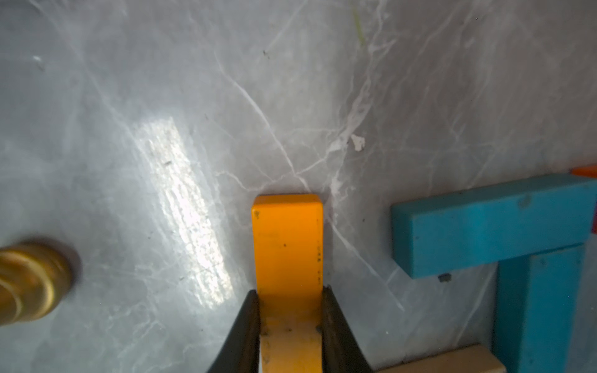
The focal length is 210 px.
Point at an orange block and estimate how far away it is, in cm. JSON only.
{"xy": [287, 216], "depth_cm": 8.1}
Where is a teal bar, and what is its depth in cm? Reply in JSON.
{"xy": [488, 224], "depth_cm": 9.2}
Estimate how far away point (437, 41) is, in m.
0.088
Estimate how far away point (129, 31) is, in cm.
7.7
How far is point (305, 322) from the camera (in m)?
0.089
